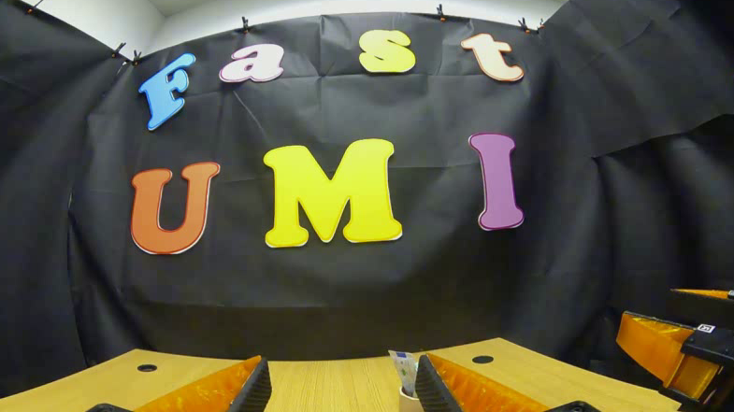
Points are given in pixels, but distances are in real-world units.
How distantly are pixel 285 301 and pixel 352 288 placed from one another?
0.152 meters

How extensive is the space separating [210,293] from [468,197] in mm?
655

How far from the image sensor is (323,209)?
64.6 cm

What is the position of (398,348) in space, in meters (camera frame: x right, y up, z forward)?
(0.078, -0.372, 0.615)

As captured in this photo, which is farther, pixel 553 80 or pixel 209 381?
pixel 553 80

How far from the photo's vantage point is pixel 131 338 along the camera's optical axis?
1.686 ft

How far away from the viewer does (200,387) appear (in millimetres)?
83

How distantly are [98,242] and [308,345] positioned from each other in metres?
0.597

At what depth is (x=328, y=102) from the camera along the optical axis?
694 millimetres

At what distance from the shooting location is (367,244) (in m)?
0.646

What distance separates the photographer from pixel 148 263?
56.2 centimetres

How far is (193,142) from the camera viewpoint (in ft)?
2.096

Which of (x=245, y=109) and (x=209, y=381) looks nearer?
(x=209, y=381)

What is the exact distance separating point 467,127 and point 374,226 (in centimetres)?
38.7

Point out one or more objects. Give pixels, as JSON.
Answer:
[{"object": "toothpaste tube", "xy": [401, 369]}]

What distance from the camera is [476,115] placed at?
2.429 ft

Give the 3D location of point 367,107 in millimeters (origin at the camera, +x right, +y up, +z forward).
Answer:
(3, 277, 705)
